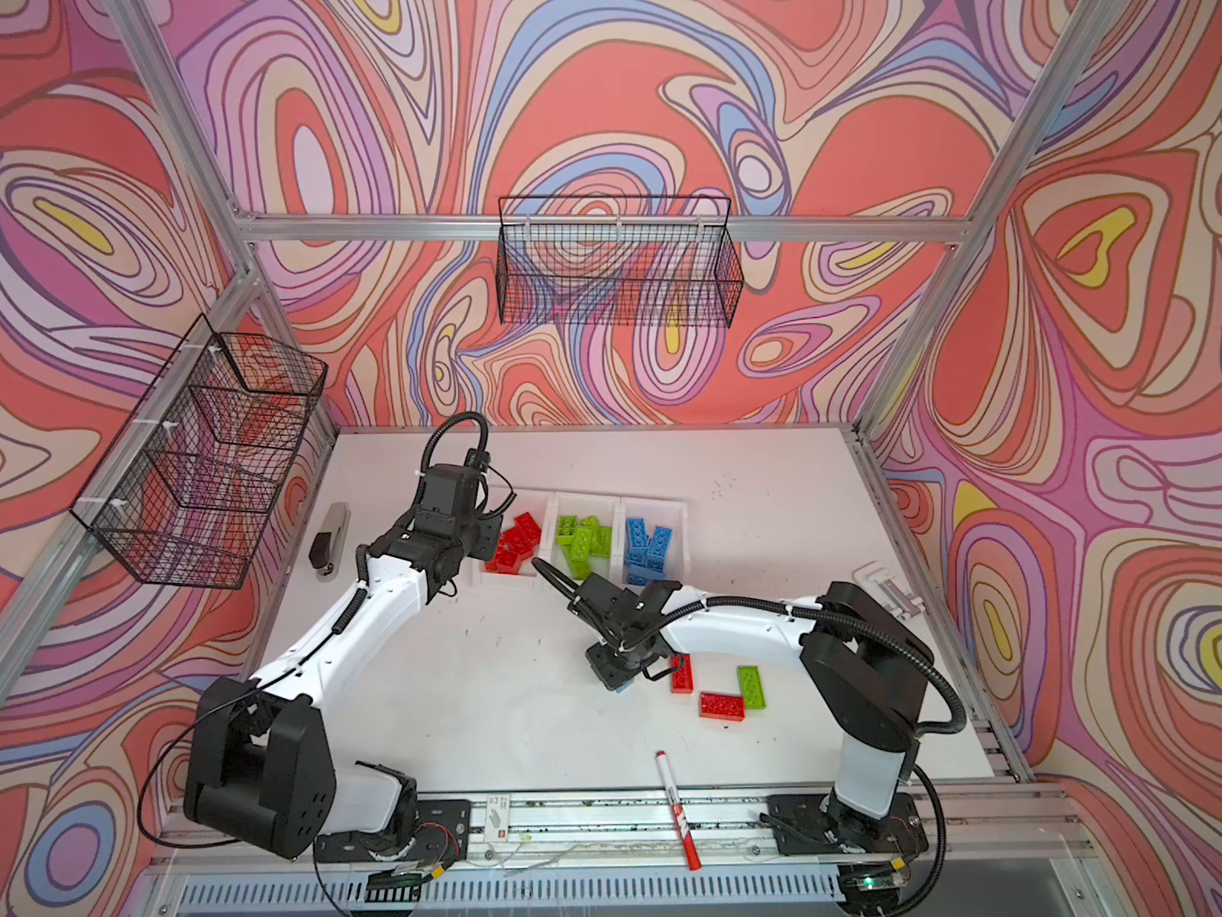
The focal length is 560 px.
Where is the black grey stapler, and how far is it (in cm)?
(328, 542), 99.7 cm
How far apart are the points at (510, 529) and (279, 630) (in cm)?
42.3
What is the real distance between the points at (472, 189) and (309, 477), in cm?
67.9
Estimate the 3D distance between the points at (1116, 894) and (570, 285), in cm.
118.2
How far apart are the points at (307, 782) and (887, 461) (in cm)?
121.3
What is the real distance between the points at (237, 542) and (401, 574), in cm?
33.2
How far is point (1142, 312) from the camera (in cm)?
65.8
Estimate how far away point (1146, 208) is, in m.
0.66
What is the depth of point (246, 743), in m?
0.47
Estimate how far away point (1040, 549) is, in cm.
79.9
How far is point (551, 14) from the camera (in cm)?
74.1
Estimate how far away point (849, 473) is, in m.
1.19
